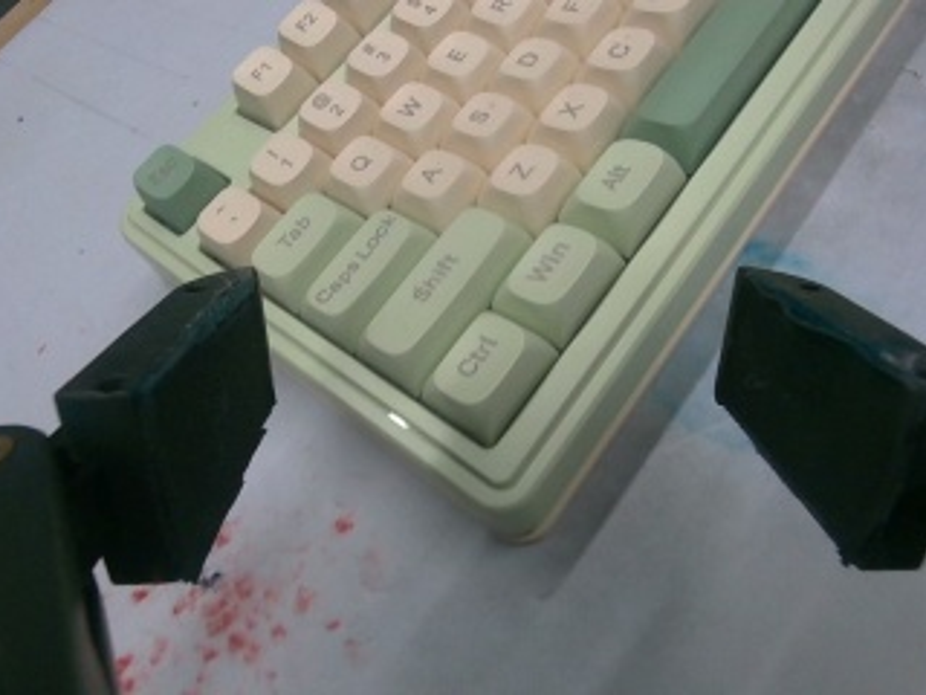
If the green space bar were mistakenly moved to exactly where the Ctrl key at (499, 360) is, would it shift to the right or left? Answer: left
If a person described the green space bar as being to the left of the Ctrl key at (499, 360) here, did they make an error? Answer: yes
If pixel rows were numbered from the bottom of the photo upward, which of the Ctrl key at (499, 360) or the green space bar would sit on a higher-numbered row? Answer: the green space bar
